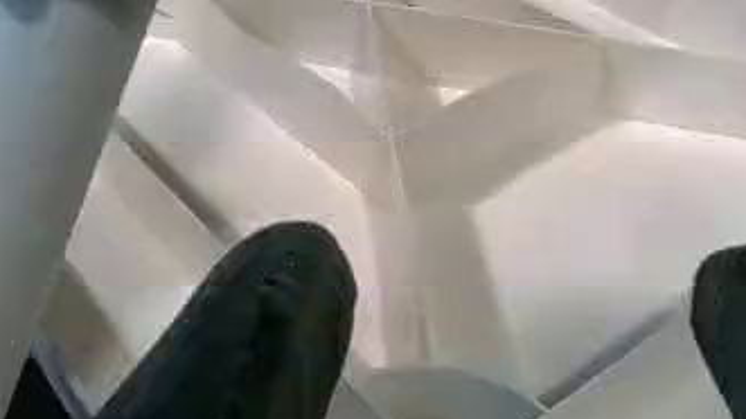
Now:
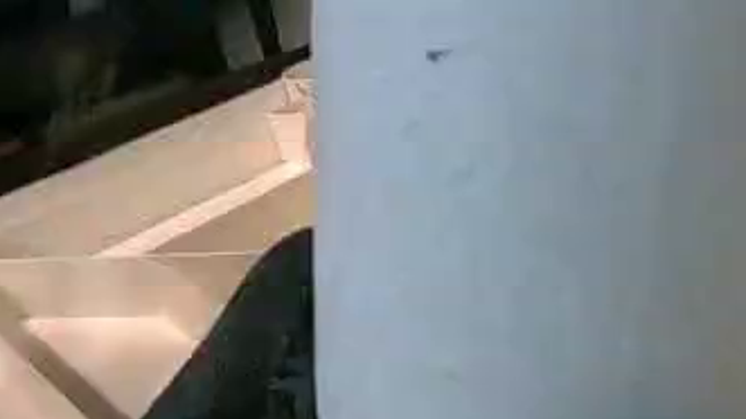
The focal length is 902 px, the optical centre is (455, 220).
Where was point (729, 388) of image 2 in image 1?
out of view
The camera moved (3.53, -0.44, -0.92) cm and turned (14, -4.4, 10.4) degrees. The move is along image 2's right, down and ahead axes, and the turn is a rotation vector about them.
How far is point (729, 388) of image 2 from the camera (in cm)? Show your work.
In image 1: out of view, so can't triangulate
Estimated depth ≈ 5.7 cm
